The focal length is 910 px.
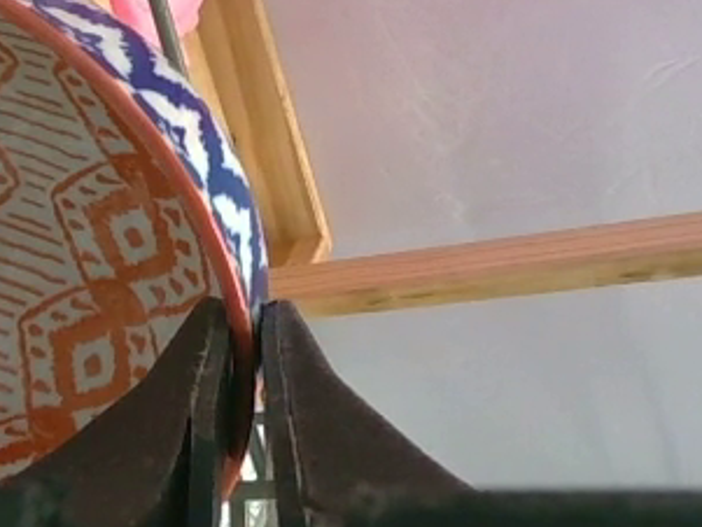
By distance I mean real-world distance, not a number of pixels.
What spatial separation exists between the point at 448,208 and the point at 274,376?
563 millimetres

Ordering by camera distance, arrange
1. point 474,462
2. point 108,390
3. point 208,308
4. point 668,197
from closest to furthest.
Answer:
point 208,308, point 108,390, point 668,197, point 474,462

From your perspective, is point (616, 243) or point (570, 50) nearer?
point (616, 243)

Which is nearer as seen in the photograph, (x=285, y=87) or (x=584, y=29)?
(x=584, y=29)

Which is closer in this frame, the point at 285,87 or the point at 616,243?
the point at 616,243

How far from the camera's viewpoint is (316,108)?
2.124 feet

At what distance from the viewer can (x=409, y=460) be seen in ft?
0.283

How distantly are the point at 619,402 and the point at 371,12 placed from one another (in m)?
0.344

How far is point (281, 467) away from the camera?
8.3 centimetres

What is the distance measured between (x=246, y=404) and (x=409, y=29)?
1.690 feet

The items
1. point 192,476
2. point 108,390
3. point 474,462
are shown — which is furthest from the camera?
point 474,462

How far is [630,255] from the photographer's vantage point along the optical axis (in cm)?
50.2

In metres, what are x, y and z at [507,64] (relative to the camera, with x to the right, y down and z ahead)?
(0.103, -0.133, 0.606)

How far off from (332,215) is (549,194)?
157mm

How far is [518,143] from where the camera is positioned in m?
0.631

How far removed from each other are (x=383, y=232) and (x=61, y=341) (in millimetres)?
518

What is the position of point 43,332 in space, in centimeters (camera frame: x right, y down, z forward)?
(-6.0, 1.3, 17.3)

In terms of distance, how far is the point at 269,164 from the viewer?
0.652 m

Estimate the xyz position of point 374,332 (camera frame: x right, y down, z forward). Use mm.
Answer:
(17, 53, 721)

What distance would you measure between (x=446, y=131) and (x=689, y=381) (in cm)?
25.6

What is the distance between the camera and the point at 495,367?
0.714 m

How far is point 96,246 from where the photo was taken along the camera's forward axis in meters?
0.164

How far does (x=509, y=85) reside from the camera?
0.613 m
